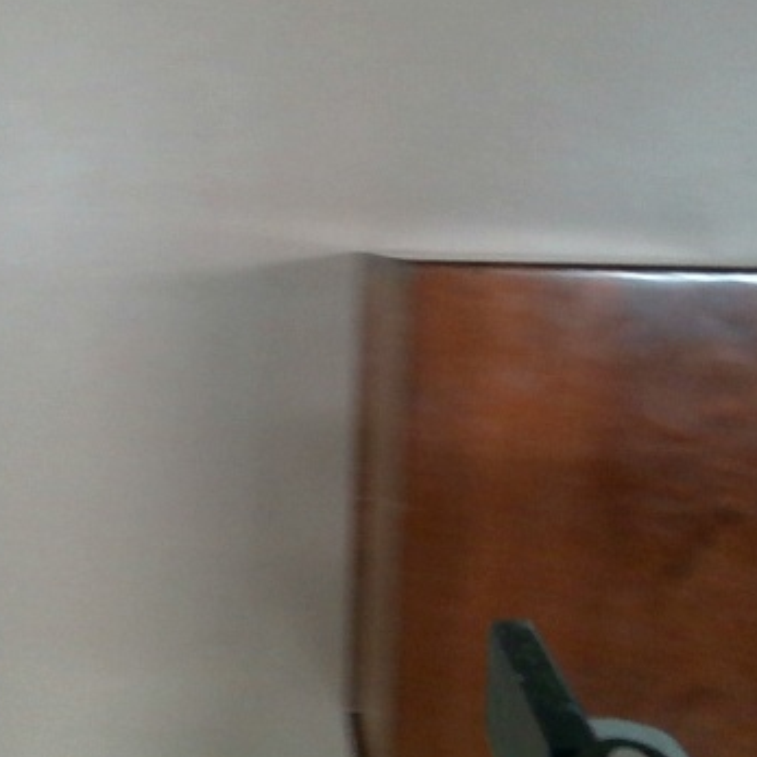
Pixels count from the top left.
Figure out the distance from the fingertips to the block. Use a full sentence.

The Euclidean distance from the gripper fingertips to the block is 0.294 meters.

